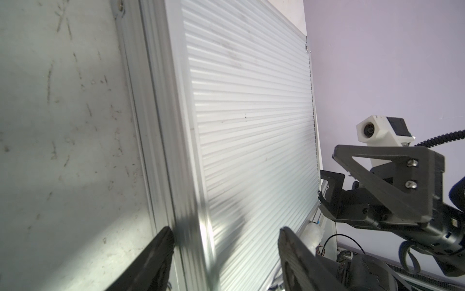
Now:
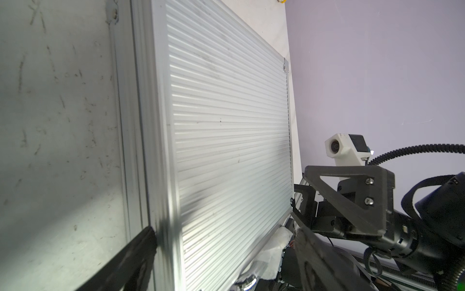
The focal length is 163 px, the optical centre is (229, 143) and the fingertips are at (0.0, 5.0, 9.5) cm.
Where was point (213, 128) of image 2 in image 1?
[237, 127]
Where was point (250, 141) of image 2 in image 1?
[275, 136]
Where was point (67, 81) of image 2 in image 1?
[93, 89]
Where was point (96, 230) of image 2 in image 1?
[124, 243]
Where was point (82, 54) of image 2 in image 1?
[107, 59]
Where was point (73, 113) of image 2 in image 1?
[100, 121]
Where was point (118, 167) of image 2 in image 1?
[142, 176]
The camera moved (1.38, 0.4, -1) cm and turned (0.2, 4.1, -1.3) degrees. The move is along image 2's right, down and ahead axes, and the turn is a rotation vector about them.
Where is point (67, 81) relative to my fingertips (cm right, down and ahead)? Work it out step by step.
Same point in image 1: (93, 89)
Lens distortion: small
Corrected for the turn = (93, 89) rotated by (-0.2, -4.1, 1.3) degrees = (73, 83)
Shift in x = 73 − 67 = 6 px, too small to triangulate
Depth by eye ≈ 10.4 cm
Right of the camera ≈ -10.4 cm
Down from the camera ≈ -3.7 cm
From the fingertips = (right, down, depth) − fingertips = (-10.4, -3.7, 10.4) − (0.0, 5.0, 9.5) = (-10.4, -8.7, 0.9) cm
Is that point where the fingertips would close? no
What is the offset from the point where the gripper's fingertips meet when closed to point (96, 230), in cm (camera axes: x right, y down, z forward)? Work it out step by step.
Same point in image 1: (124, 243)
Lens distortion: small
Corrected for the turn = (124, 243) rotated by (-0.2, -4.1, 1.3) degrees = (104, 246)
Shift in y = 246 − 230 = 16 px
Pixels from centre = 246 − 143 = 103 px
Depth = (focal length × move down − pixels from centre × move ahead) ÷ shift = (163 × 0.4 − 103 × (-1)) ÷ 16 = (65.2 − (-103)) ÷ 16 = 168.2 ÷ 16 = 10.5 cm
Right of the camera ≈ -8.6 cm
Down from the camera ≈ 5.3 cm
From the fingertips = (right, down, depth) − fingertips = (-8.6, 5.3, 10.5) − (0.0, 5.0, 9.5) = (-8.6, 0.3, 1.0) cm
Is that point where the fingertips would close? no
